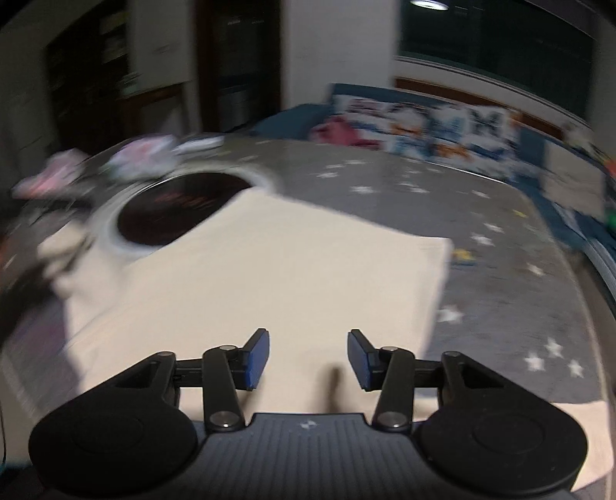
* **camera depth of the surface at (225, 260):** 11.2 in.
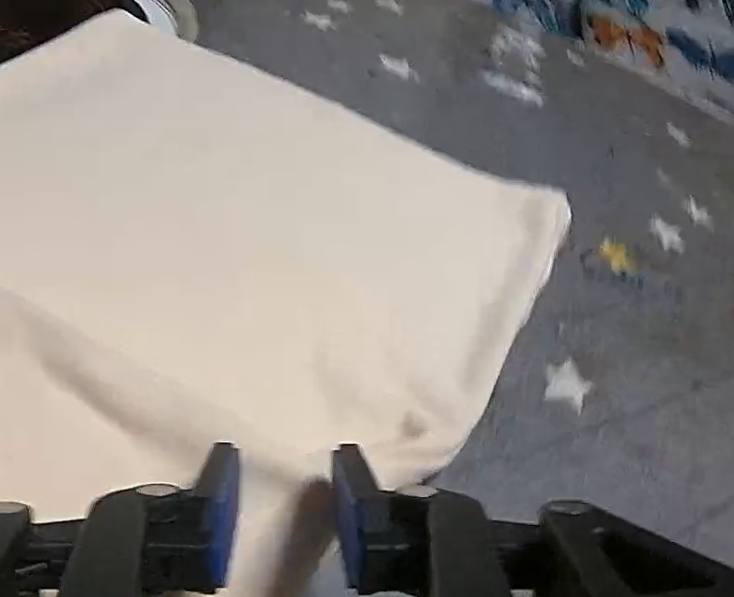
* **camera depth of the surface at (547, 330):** 10.7 in.
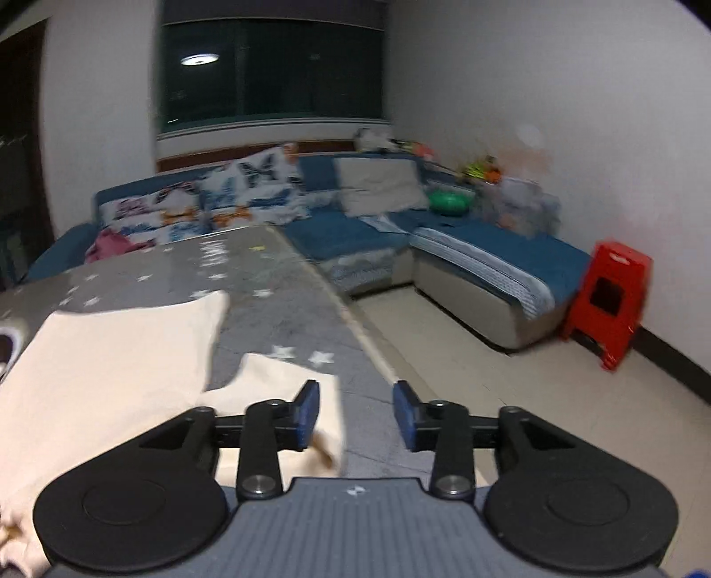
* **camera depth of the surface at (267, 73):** 85.0 in.
